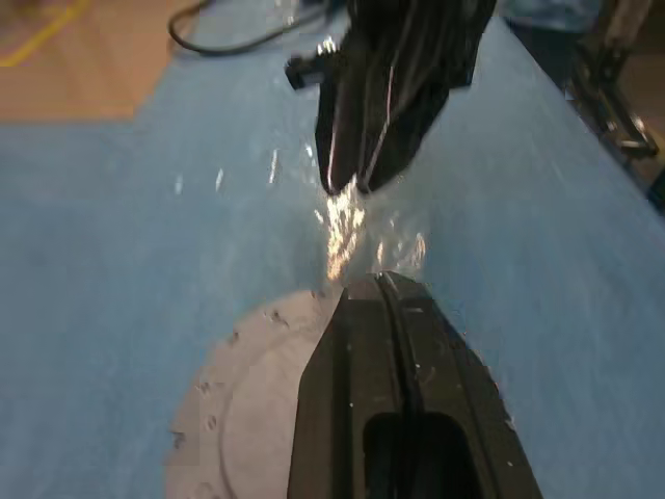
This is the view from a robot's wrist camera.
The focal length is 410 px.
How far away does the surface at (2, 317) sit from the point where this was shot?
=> 202 millimeters
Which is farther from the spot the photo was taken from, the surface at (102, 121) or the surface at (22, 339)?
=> The surface at (102, 121)
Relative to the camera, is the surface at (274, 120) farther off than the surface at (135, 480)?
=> Yes
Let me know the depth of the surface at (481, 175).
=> 265 millimeters
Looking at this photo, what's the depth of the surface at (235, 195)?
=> 257 millimeters
